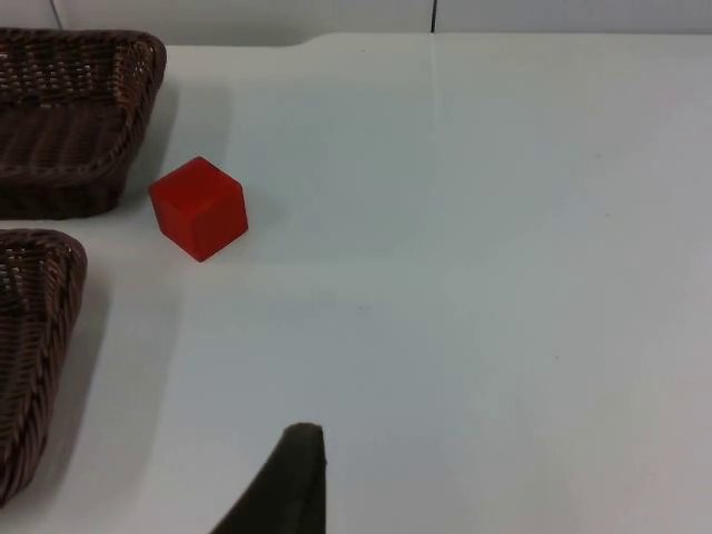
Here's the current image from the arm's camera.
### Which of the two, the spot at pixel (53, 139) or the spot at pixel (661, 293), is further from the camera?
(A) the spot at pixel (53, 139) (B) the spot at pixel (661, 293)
(A) the spot at pixel (53, 139)

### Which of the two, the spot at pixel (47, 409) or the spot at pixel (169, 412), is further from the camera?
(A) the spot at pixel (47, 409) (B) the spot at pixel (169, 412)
(B) the spot at pixel (169, 412)

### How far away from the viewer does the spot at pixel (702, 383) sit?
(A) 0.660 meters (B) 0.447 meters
(B) 0.447 meters

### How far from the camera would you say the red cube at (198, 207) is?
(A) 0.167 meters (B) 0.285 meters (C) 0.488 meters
(C) 0.488 meters

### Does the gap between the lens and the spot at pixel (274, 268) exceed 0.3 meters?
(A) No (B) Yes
(B) Yes

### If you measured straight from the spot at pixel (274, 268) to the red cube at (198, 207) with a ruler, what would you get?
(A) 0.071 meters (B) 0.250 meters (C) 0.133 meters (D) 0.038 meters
(A) 0.071 meters

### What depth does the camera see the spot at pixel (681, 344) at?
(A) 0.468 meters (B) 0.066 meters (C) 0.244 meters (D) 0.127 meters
(A) 0.468 meters

